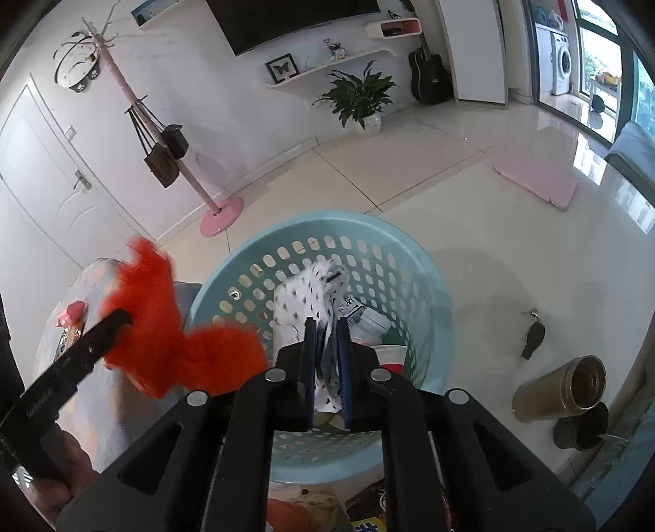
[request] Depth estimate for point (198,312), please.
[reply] about 25.4 cm
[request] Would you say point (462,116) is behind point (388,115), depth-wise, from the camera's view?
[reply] no
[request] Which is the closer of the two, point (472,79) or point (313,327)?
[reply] point (313,327)
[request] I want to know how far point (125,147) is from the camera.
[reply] about 114.9 cm
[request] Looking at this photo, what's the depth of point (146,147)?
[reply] about 118.8 cm
